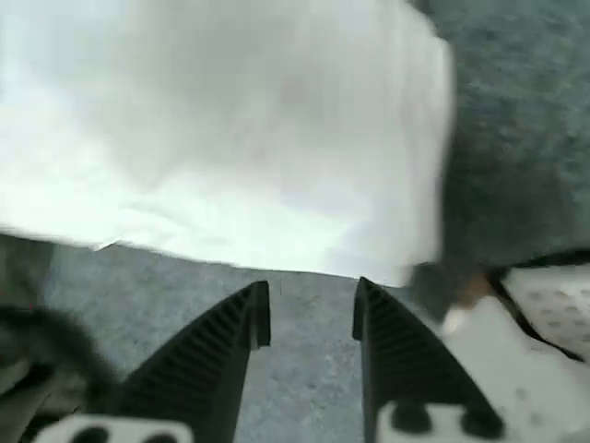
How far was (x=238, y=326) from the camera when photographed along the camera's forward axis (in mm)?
111

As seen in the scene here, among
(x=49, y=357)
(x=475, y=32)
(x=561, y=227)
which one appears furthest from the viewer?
(x=49, y=357)

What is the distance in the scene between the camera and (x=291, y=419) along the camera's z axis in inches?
9.69

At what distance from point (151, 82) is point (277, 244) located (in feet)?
0.318

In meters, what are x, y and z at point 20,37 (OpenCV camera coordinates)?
(-0.127, -0.086, 0.193)

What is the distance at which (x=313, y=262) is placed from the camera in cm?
21.2

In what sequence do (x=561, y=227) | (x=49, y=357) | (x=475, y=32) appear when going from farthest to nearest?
(x=49, y=357) → (x=561, y=227) → (x=475, y=32)

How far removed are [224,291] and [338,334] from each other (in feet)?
0.216

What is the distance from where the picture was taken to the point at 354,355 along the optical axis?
0.737 ft

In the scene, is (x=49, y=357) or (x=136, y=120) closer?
(x=136, y=120)

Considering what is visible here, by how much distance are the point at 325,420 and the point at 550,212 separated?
16.3 centimetres

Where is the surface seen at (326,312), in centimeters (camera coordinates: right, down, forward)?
(1.8, 4.8, 22.0)

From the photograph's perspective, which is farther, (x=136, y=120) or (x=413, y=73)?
(x=136, y=120)

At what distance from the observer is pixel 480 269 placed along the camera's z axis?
0.202m

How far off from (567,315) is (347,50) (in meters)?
0.152

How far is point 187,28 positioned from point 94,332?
6.96 inches

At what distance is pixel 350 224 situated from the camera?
0.203 meters

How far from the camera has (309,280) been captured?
216mm

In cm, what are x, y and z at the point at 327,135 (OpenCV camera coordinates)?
(1.6, -4.0, 19.1)

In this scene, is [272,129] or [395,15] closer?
[395,15]

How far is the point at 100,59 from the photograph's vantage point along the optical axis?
0.630 ft

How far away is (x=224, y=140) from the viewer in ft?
0.648

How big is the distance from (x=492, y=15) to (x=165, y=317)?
215mm
